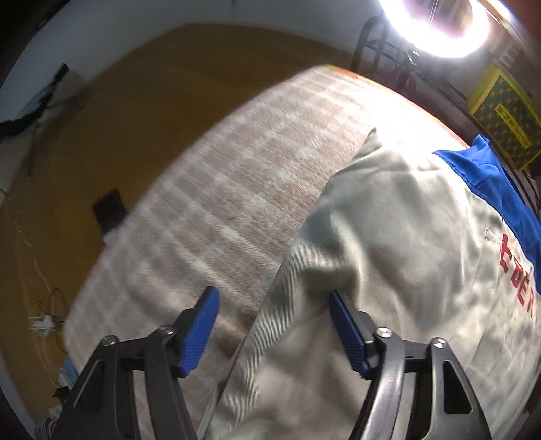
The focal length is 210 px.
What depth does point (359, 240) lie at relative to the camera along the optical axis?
0.132 metres

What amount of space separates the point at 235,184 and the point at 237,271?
8.4cm

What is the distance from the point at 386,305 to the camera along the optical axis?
4.96 inches

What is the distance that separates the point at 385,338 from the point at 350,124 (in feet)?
0.783

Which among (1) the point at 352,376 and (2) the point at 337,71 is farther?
(2) the point at 337,71

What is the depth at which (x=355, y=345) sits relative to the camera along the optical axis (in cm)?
6.8

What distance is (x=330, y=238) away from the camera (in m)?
0.131

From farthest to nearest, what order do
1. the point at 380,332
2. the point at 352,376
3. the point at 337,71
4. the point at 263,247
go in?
the point at 337,71 > the point at 263,247 > the point at 352,376 > the point at 380,332

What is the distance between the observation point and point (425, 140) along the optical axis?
209 mm

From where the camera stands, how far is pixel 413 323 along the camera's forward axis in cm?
12.5

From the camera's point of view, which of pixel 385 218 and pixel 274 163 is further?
pixel 274 163

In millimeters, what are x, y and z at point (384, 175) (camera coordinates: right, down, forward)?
(90, -44, 143)

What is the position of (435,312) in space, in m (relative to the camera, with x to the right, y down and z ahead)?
(0.141, 0.070, 0.125)

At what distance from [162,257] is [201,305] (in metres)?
0.116

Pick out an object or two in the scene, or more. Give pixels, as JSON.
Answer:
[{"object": "blue panel", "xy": [487, 176]}, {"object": "orange-brown floor", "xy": [101, 135]}, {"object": "yellow box", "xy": [507, 125]}, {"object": "power strip", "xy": [43, 324]}]

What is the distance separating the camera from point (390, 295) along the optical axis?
12.7 cm

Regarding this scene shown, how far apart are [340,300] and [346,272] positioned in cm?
2.9

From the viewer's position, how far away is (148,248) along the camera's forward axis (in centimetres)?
18.5
